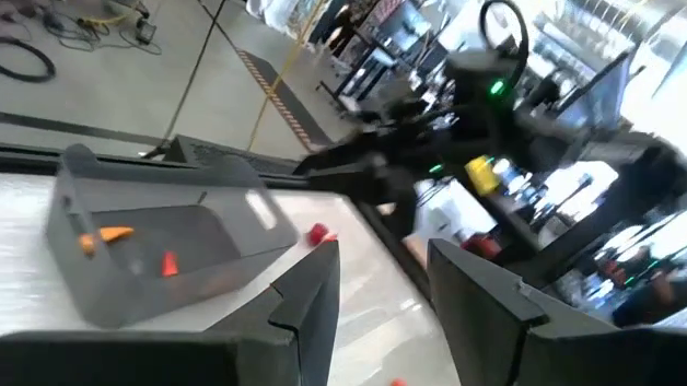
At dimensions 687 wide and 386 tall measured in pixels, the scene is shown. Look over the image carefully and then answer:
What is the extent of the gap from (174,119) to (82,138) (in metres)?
0.65

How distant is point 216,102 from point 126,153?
3.754 feet

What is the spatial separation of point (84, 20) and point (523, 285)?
309.3cm

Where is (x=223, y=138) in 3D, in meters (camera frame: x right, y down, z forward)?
(-0.826, -0.377, 2.460)

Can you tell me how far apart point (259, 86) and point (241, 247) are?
345.7 cm

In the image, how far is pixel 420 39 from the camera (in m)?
4.07

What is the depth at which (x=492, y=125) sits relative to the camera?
345 mm

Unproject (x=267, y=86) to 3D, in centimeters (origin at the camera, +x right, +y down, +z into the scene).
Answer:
(-79.2, -110.6, 371.6)

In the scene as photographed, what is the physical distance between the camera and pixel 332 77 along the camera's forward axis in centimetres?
490.7

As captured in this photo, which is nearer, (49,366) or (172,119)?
(49,366)

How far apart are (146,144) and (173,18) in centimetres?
215.6

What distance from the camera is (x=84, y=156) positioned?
30.3cm

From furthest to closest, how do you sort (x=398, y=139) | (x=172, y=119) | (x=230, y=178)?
(x=172, y=119) → (x=230, y=178) → (x=398, y=139)

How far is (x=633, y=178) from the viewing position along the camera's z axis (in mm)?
469

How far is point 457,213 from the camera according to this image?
4233mm

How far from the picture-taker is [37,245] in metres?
0.29

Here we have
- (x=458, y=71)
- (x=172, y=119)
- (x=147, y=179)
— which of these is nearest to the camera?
(x=458, y=71)

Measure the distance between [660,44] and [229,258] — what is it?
13.640ft

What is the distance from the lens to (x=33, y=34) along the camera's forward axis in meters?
1.93

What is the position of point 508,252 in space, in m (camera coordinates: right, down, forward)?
(0.545, 0.196, 1.161)

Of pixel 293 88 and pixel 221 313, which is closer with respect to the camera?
pixel 221 313

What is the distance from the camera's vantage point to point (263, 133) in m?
2.91

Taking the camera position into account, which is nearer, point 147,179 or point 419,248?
point 147,179
